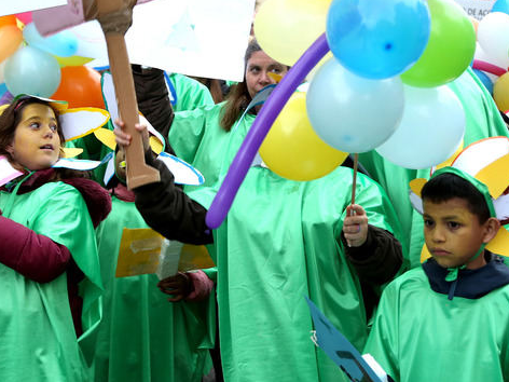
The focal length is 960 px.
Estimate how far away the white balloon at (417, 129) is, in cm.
262.3
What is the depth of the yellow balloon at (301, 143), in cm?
267.0
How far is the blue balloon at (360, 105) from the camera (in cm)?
234.0
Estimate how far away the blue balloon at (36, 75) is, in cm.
403.1
